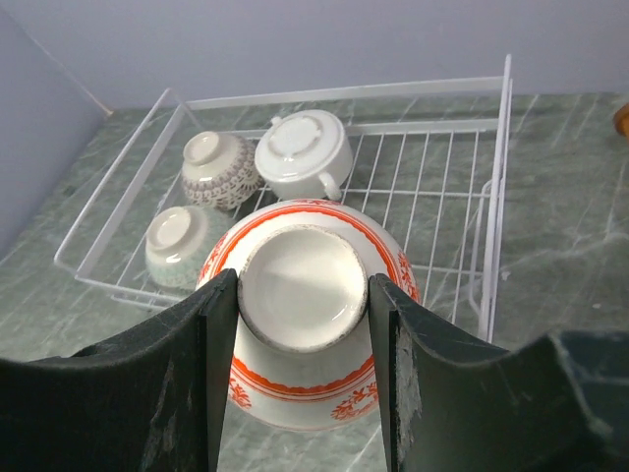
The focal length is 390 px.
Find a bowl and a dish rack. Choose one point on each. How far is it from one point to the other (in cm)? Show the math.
Bowl: at (302, 255), depth ~ 15.0 cm
Dish rack: at (425, 143), depth ~ 49.3 cm
Difference across the image ~ 18.6 cm
Depth difference = 49.3 - 15.0 = 34.3 cm
Straight-line distance = sqrt(difference across the image**2 + depth difference**2) = sqrt(18.6**2 + 34.3**2) = 39.0 cm
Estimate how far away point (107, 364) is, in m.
0.061
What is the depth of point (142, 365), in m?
0.066
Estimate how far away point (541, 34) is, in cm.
42.0
